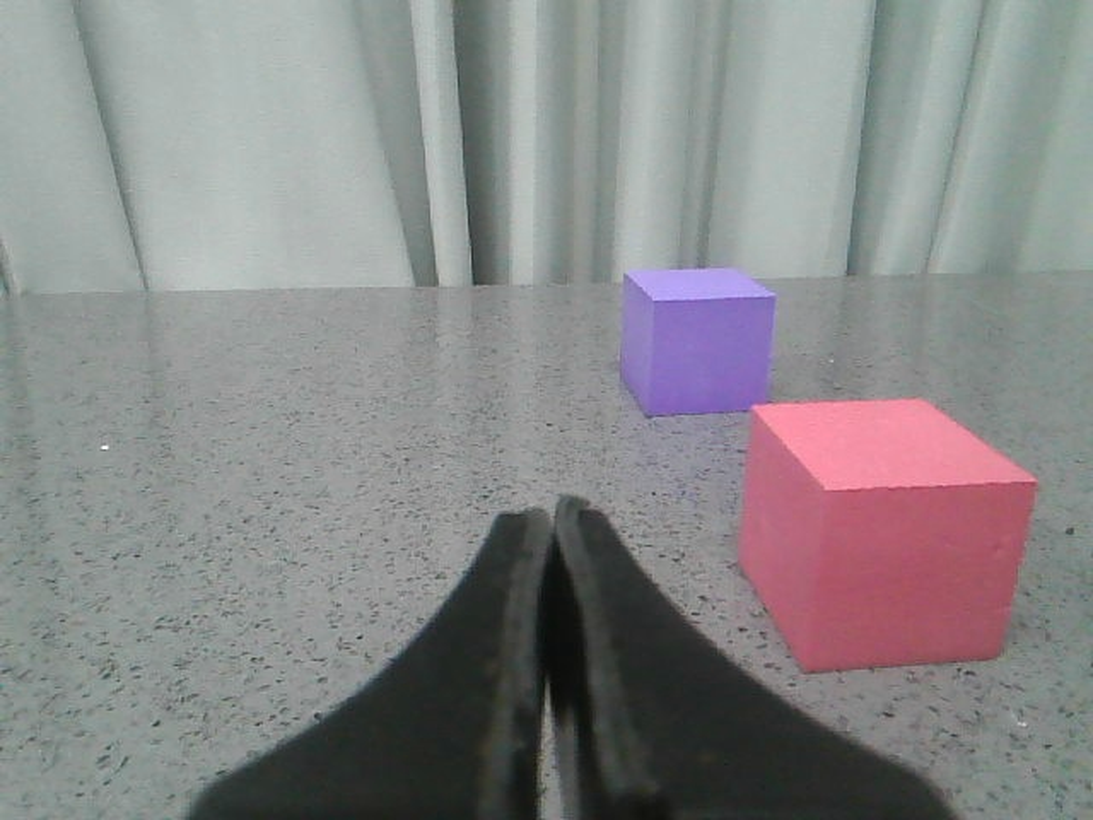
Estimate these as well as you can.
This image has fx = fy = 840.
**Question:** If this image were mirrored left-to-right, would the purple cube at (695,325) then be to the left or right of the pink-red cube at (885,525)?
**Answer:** right

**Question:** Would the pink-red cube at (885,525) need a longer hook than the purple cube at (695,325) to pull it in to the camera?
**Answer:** no

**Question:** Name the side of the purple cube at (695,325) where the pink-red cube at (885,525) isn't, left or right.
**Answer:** left

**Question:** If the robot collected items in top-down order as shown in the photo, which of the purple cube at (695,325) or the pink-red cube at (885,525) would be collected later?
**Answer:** the pink-red cube

